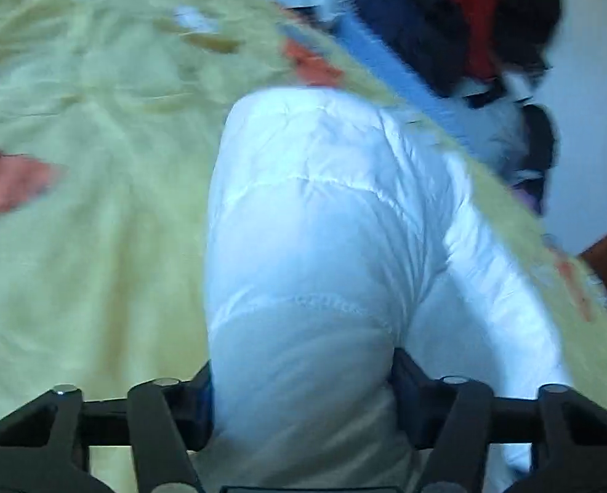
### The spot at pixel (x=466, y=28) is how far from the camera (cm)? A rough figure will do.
133cm.

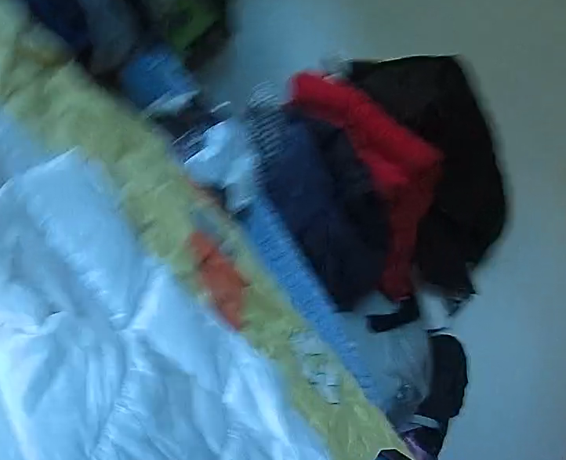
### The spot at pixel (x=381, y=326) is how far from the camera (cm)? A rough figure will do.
178cm.

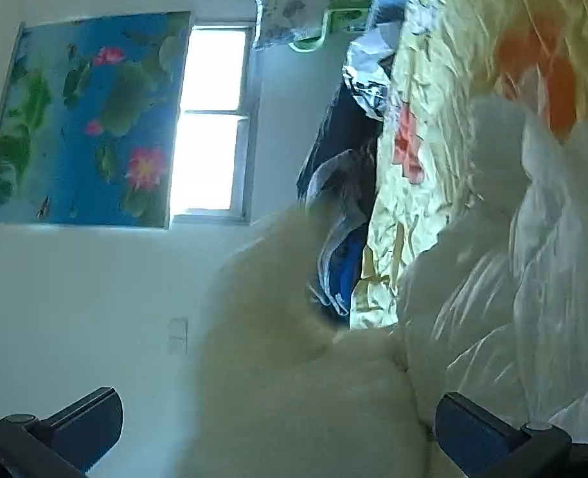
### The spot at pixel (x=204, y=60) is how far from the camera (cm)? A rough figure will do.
245cm.

